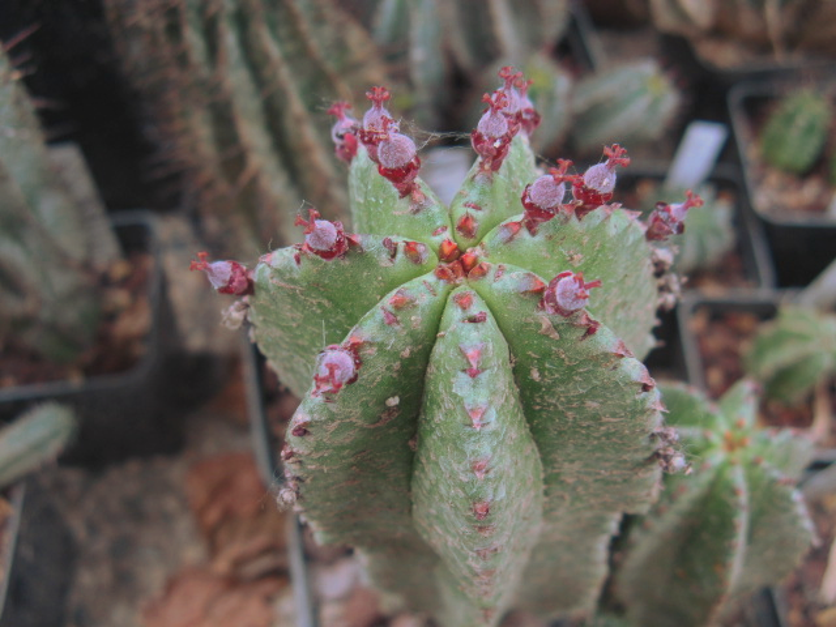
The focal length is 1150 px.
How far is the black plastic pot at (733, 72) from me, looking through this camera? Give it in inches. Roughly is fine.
Maybe 17 in.
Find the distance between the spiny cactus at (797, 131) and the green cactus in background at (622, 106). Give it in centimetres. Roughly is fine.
Estimated: 7 cm.
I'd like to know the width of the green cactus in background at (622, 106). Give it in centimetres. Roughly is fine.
Probably around 3 cm.
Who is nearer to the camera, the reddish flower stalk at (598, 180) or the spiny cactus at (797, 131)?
The closer one is the reddish flower stalk.
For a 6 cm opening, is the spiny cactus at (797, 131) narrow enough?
Yep.
